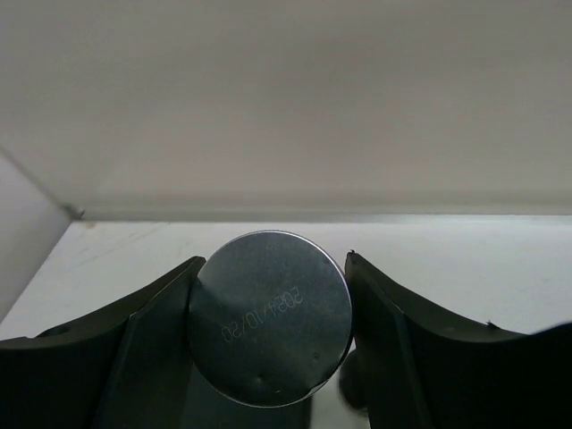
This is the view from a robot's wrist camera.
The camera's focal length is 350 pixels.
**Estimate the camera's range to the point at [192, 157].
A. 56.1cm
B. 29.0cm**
A.

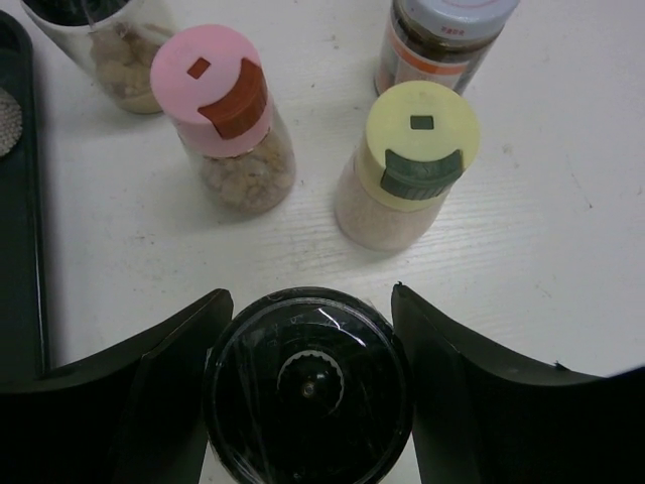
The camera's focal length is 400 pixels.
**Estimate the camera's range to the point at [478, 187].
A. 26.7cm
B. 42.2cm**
A.

